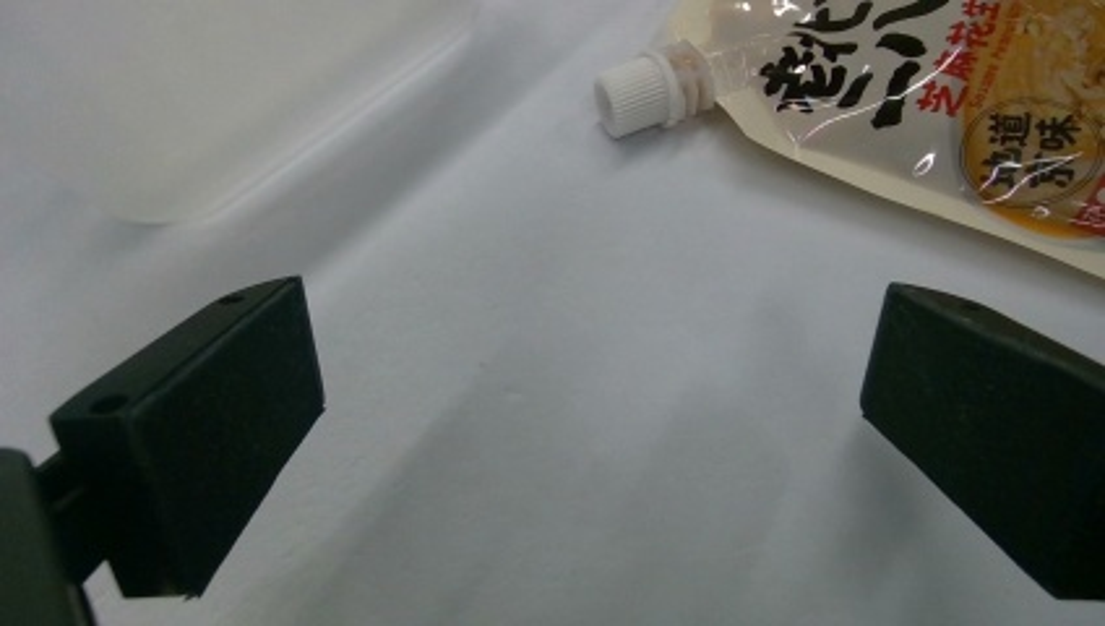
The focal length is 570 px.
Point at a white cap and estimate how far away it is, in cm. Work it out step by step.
Pixel: (639, 95)
Edges: (600, 105), (678, 83)
Size in the image = sqrt((678 - 600)^2 + (105 - 83)^2) = 81 px
Physical size ≈ 2.0 cm
Depth = focal length * physical size / size in the image = 570 * 2.0 / 81 = 14.1 cm
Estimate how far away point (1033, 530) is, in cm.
6.4
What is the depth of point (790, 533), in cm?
10.6
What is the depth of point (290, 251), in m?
0.151
